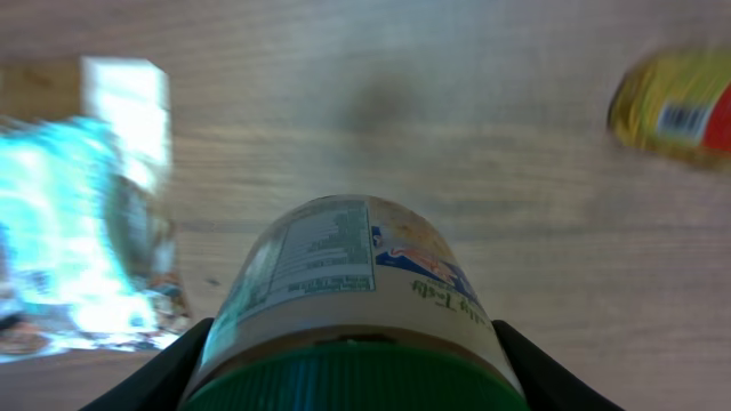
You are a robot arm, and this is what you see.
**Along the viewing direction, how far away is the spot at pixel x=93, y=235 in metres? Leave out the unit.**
0.253

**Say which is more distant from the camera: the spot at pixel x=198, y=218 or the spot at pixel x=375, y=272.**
spot at pixel x=198, y=218

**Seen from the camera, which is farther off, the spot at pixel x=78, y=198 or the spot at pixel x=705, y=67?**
spot at pixel x=78, y=198

